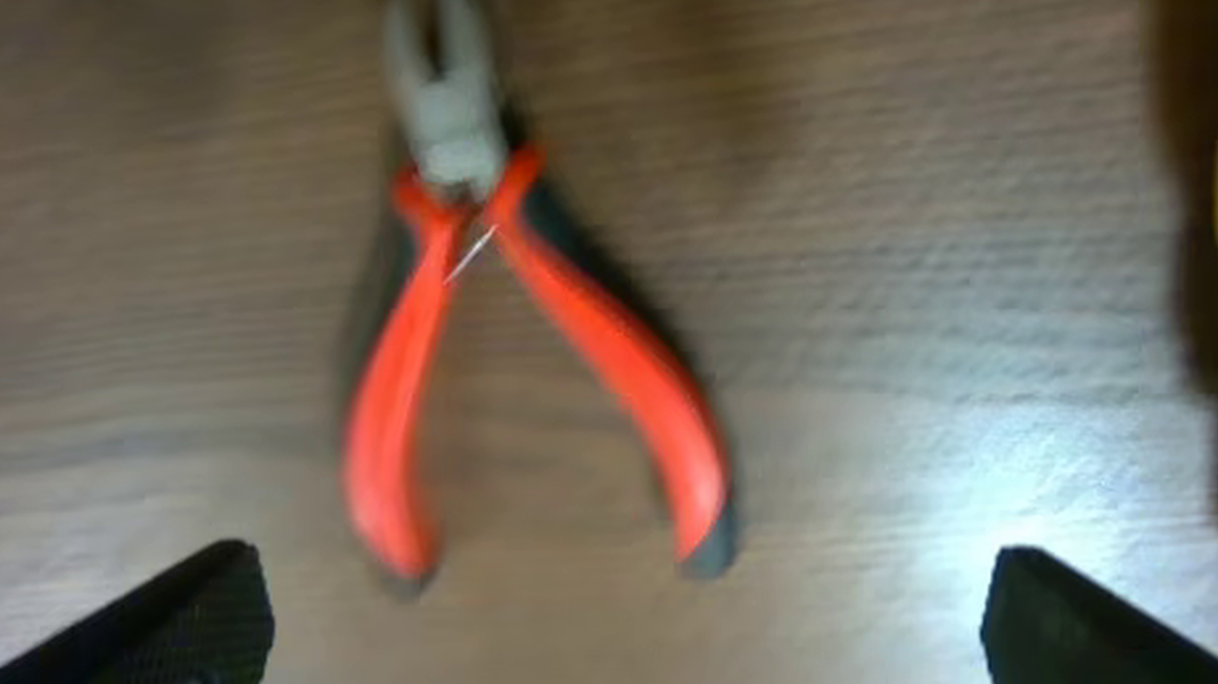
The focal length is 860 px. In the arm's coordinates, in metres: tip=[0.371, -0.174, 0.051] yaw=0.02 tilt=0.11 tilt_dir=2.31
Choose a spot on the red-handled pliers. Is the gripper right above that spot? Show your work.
Red-handled pliers: at (468, 175)
Going straight down, the gripper lands at: (646, 388)
Gap right in the picture ≈ -0.028 m
Gap up in the picture ≈ 0.035 m
Picture right, in the arm's axes = (cos(yaw), sin(yaw)) = (cos(0.02), sin(0.02)) = (1.000, 0.020)
Picture up, in the arm's axes = (-sin(yaw), cos(yaw)) = (-0.020, 1.000)
Move = gap right × picture right + gap up × picture up = -0.028 × (1.000, 0.020) + 0.035 × (-0.020, 1.000) = (-0.029, 0.034) m
New position = tip + move = (0.371, -0.174) + (-0.029, 0.034) = (0.342, -0.140) m
Length of the move = √((-0.029)² + 0.034²) = 0.045 m
Lined up (within 0.02 m)? 0.045 ≥ 0.02, so no
